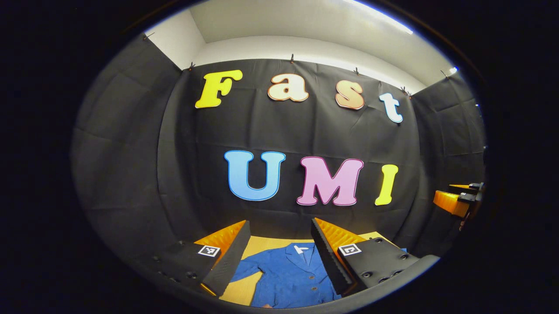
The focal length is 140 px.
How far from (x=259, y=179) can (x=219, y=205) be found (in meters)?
0.318

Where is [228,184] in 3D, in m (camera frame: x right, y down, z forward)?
(-0.290, 0.151, 0.741)

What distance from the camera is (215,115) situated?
72.1 cm

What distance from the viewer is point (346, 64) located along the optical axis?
67.9cm

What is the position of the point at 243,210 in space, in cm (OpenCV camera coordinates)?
(-21.0, 32.9, 74.7)

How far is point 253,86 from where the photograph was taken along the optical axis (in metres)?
0.706

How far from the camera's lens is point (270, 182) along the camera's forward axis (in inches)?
28.88

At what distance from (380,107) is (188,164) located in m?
1.251

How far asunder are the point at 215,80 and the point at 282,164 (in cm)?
76.7

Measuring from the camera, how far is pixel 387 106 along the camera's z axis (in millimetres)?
610

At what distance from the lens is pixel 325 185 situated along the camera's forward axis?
2.351 feet

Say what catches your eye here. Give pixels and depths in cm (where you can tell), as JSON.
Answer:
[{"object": "black cloth back wall", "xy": [305, 135], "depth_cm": 70.9}, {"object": "blue buttoned garment", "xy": [290, 274]}, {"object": "light wooden table", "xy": [270, 242]}]

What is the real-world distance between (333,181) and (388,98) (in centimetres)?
70.5

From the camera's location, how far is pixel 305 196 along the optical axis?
0.726 m

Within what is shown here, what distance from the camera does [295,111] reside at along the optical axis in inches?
27.70
